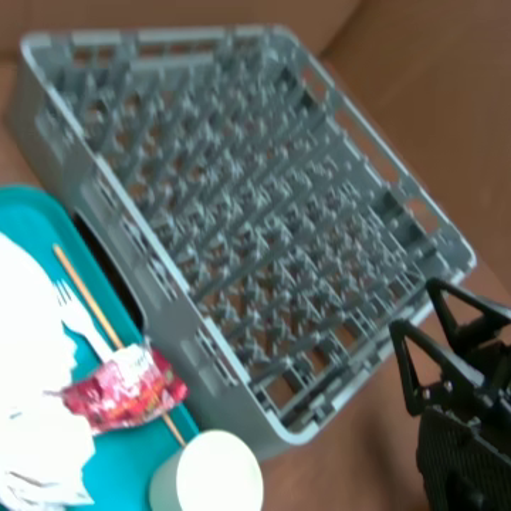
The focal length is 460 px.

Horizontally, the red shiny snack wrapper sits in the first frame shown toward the left.
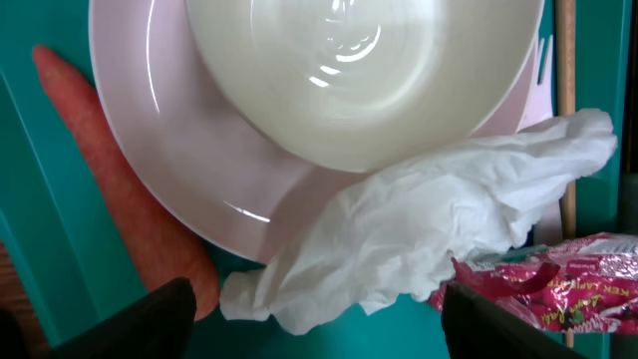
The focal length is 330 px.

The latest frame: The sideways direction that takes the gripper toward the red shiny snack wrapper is right.
